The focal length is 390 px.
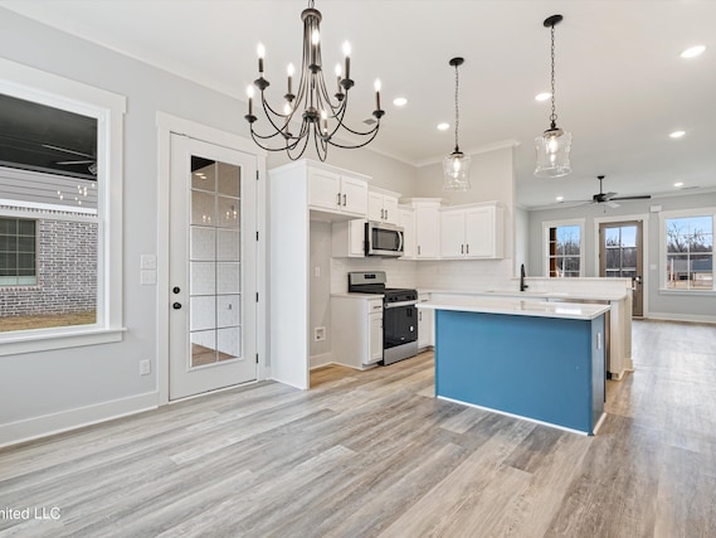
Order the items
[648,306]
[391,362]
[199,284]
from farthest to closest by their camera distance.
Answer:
[648,306] > [391,362] > [199,284]

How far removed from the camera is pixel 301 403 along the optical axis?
11.0 ft

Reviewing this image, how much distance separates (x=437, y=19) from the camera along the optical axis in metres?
2.80

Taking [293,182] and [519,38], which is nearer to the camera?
[519,38]

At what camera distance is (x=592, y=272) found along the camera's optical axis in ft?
32.7

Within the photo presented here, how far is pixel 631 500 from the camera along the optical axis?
199 centimetres

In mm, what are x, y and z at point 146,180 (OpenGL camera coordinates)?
(-1775, 740, -3205)

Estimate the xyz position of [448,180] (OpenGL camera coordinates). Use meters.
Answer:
(0.80, 0.78, -3.41)

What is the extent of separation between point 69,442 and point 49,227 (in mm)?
1531

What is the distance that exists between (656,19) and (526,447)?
3.14 meters

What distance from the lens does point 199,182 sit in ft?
11.8

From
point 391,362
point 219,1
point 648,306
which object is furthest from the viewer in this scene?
point 648,306

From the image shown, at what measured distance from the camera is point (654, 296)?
909 centimetres

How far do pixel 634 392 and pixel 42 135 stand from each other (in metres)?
5.51

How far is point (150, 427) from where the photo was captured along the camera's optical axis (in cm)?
284

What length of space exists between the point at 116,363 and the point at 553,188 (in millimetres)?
8746

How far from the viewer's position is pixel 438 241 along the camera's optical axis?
19.0 feet

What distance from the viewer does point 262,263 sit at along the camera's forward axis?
402 centimetres

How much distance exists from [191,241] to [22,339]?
4.62 feet

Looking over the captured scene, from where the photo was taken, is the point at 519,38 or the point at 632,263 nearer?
the point at 519,38

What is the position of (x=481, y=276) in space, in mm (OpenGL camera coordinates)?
(1819, -110, -5732)

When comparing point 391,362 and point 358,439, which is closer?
point 358,439

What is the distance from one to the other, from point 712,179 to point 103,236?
10.2 metres
